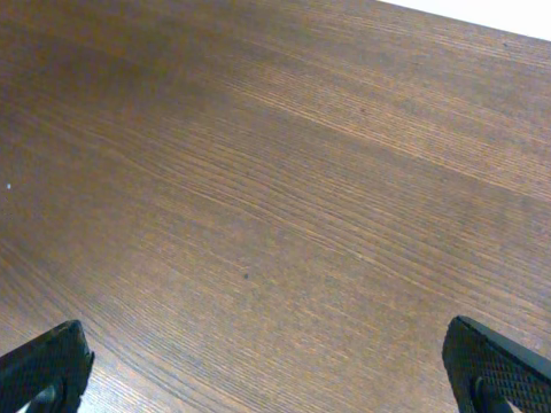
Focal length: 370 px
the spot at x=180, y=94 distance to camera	38.7 cm
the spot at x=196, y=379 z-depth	30.9 cm
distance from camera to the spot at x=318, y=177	34.0 cm
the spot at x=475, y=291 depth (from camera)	29.4 cm
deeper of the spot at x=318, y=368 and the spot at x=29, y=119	the spot at x=29, y=119
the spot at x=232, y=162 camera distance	35.7 cm
